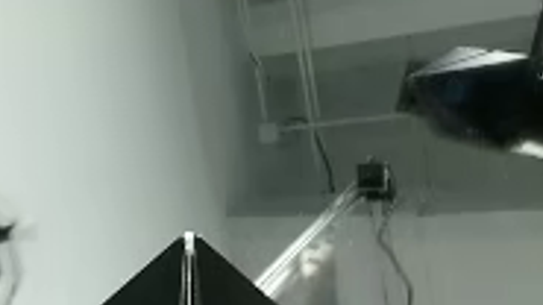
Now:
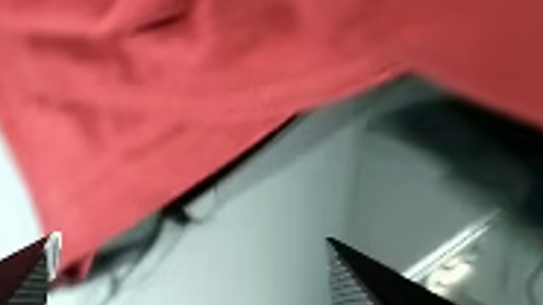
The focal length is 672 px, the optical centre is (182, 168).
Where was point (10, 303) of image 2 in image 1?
on the gripper
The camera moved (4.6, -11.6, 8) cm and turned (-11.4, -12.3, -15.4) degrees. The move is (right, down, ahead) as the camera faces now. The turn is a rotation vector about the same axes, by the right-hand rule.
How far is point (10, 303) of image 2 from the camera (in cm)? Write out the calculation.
Same point in image 1: it moves with the camera, so can't triangulate
Depth by eye ≈ 16.3 cm
